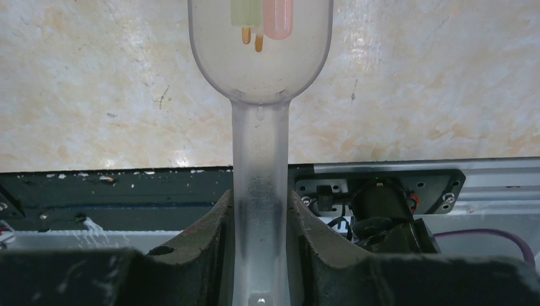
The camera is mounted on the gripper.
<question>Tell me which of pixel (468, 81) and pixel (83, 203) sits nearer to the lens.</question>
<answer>Pixel (468, 81)</answer>
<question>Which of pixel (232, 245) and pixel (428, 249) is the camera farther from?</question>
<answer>Pixel (428, 249)</answer>
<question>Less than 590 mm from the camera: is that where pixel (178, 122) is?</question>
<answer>Yep</answer>
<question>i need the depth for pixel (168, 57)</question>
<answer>261 mm</answer>
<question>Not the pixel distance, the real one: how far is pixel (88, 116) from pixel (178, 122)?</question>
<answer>104 mm</answer>
